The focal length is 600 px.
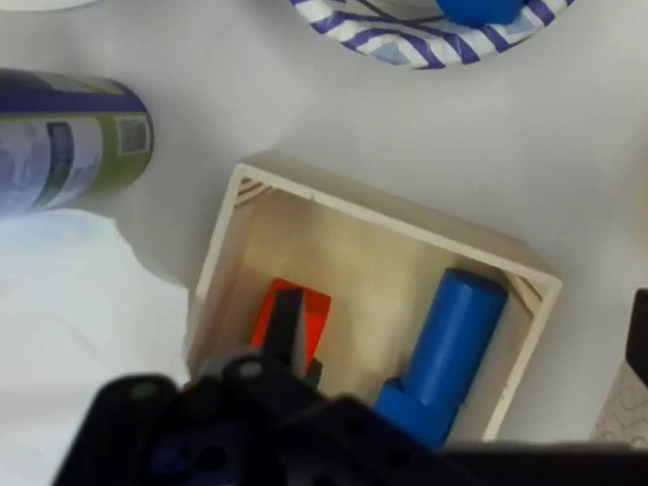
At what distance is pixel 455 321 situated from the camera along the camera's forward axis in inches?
10.38

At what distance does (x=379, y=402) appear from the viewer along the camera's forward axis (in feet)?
0.921

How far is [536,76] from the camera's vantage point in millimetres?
275

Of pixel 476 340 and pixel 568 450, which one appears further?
pixel 476 340

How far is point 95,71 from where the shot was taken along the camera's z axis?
0.294 metres

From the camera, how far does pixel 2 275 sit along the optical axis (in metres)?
0.314

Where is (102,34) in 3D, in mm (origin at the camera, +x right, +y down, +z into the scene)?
(-105, -99, 291)

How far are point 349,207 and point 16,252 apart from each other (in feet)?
0.595

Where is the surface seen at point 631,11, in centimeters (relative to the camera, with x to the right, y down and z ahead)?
(13.8, -10.4, 26.5)

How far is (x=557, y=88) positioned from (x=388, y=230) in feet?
0.335

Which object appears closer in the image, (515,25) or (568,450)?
(568,450)

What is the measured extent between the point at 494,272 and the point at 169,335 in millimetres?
167

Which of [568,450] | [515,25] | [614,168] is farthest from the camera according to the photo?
[614,168]

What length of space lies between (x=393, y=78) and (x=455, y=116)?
34 mm

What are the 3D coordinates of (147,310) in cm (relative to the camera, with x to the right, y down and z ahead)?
(-9.0, 3.5, 31.3)

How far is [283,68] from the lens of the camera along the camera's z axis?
0.286 metres

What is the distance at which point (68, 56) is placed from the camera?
0.965ft

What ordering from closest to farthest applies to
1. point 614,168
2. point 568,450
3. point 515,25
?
point 568,450
point 515,25
point 614,168

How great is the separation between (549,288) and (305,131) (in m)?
0.134

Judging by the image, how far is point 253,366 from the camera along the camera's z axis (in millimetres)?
116

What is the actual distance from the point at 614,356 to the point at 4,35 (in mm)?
334

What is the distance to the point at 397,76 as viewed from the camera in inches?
11.06

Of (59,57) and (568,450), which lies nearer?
(568,450)
